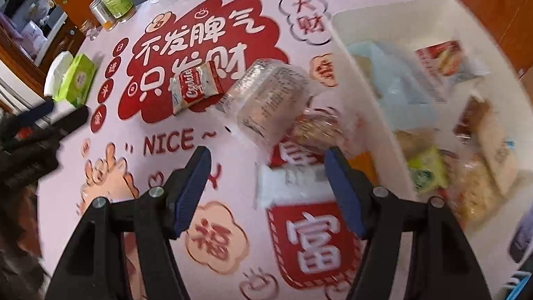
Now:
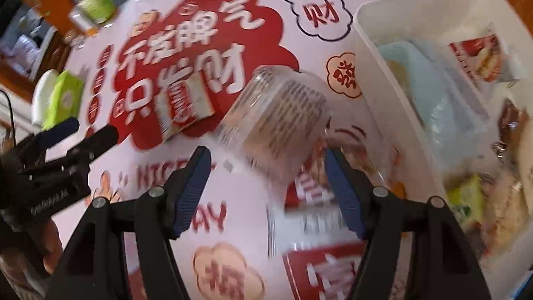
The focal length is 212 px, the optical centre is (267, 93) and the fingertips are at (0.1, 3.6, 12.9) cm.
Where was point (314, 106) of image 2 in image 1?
[297, 85]
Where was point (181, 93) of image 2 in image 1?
[192, 76]
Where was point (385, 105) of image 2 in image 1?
[353, 90]
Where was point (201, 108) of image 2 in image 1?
[208, 88]
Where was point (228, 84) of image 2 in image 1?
[232, 72]
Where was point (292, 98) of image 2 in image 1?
[282, 82]
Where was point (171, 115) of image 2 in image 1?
[182, 93]
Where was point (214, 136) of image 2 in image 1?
[216, 111]
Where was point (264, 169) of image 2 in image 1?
[254, 136]
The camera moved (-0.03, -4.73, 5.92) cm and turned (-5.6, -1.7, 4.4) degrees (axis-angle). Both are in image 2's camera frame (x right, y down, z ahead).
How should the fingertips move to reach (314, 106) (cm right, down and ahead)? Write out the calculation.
Match in image 1: (297, 85)
Lens distortion: small
Without the rotation = (297, 85) rotated by (5.6, 1.7, -4.4) degrees = (302, 61)
Parallax in y = 61 - 106 = -45 px
Pixels from centre = 61 - 93 = -32 px
Depth = (focal length * move down - pixels from centre * move ahead) / parallax = (212 * (-4.73) - (-32) * 5.92) / (-45) = (-1002.76 - (-189.44)) / (-45) = -813.32 / (-45) = 18.1 cm
Right of the camera = (x - centre x) * depth / focal length = (314 - 267) * 18.1 / 212 = 4.0 cm
Down from the camera = (y - centre y) * depth / focal length = (106 - 93) * 18.1 / 212 = 1.1 cm
Offset = (right, down, depth) - fingertips = (4.0, 1.1, 18.1) - (0.1, 3.6, 12.9) = (3.9, -2.5, 5.2) cm
If I closed now, would that point be between the fingertips? no
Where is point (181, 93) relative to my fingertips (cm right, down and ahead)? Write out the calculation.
Match in image 1: (192, 76)
Lens distortion: small
Without the rotation = (192, 76) rotated by (5.6, 1.7, -4.4) degrees = (196, 61)
Parallax in y = 61 - 93 = -32 px
Pixels from centre = 61 - 93 = -32 px
Depth = (focal length * move down - pixels from centre * move ahead) / parallax = (212 * (-4.73) - (-32) * 5.92) / (-32) = (-1002.76 - (-189.44)) / (-32) = -813.32 / (-32) = 25.4 cm
Right of the camera: about -10.9 cm
Down from the camera: about -0.1 cm
Offset = (right, down, depth) - fingertips = (-10.9, -0.1, 25.4) - (0.1, 3.6, 12.9) = (-11.0, -3.7, 12.5) cm
If I closed now, would that point be between the fingertips? no
